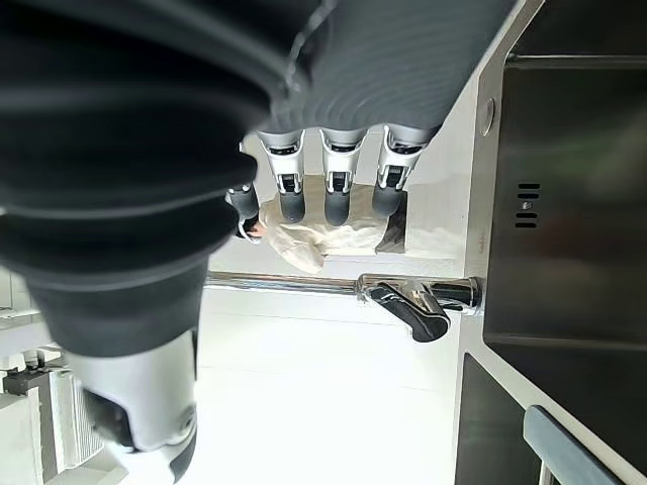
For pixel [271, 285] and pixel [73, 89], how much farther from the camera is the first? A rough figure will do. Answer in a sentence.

The distance from the camera to pixel [271, 285] exceeds that to pixel [73, 89] by 0.38 m.

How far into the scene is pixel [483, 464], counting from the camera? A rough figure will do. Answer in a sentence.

In this image, the depth of pixel [483, 464] is roughly 0.42 m.

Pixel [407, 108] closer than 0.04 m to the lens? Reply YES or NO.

NO

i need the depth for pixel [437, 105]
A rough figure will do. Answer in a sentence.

Judging by eye, pixel [437, 105] is 0.08 m from the camera.

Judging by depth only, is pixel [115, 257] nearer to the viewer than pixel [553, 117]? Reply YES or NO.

YES

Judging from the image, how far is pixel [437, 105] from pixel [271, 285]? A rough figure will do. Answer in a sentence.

The 3D distance between pixel [437, 105] and pixel [271, 285] comes to 0.35 m.

